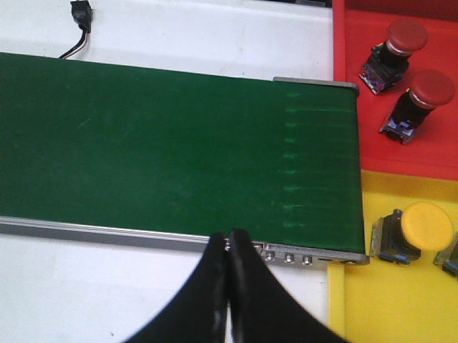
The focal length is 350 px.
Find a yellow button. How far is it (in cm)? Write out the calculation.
Position in the image: (426, 226)
Endpoints: (401, 226), (451, 226)
Span in the image = 451 − 401 = 50 px
Physical span ≈ 3.6 cm
Depth = focal length × physical span ÷ span in the image = 350 × 3.6 ÷ 50 = 25.2 cm
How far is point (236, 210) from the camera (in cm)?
27.4
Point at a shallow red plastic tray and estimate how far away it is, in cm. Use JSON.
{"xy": [361, 21], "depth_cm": 44.4}
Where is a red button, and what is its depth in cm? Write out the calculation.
Position in the image: (408, 35)
Endpoints: (388, 35), (427, 35)
Span in the image = 427 − 388 = 39 px
Physical span ≈ 3.6 cm
Depth = focal length × physical span ÷ span in the image = 350 × 3.6 ÷ 39 = 32.3 cm
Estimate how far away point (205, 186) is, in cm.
28.1
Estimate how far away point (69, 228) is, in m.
0.269
